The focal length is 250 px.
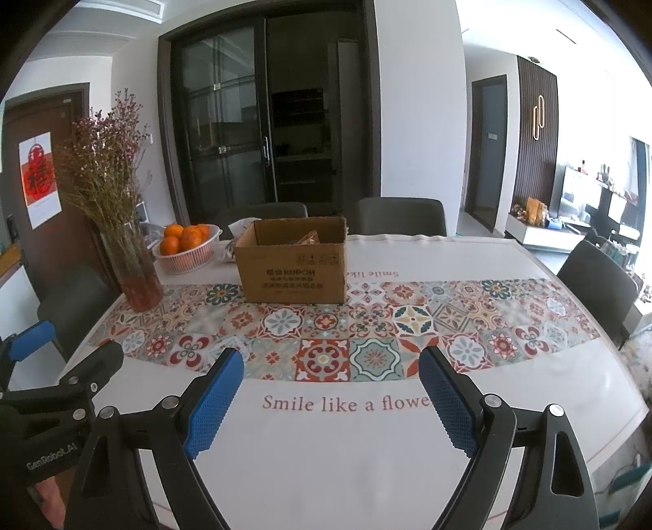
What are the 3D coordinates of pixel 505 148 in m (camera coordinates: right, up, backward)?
(2.066, 1.550, -2.102)

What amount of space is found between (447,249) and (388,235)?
0.21 m

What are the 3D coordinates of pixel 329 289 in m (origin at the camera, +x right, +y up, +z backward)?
(-0.001, -0.019, -0.538)

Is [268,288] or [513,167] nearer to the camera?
[268,288]

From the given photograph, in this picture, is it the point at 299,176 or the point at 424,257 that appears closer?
the point at 424,257

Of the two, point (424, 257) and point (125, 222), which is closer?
point (125, 222)

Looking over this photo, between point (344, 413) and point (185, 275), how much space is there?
25.04 inches

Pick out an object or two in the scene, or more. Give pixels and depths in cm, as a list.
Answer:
- patterned tablecloth (346,448): 29.1 cm
- open cardboard box (294,265): 50.7 cm

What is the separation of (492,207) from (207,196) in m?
3.34

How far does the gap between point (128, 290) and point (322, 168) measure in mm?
1631

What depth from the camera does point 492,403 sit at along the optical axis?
6.8 cm

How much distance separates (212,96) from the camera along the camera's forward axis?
1293 millimetres

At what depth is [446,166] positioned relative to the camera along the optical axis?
1.44 m

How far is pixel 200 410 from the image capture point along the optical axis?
0.07 m

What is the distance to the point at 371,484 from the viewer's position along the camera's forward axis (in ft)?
0.80

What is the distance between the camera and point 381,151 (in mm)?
1423

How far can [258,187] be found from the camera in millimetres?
1697

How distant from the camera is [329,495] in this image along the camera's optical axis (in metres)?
0.23
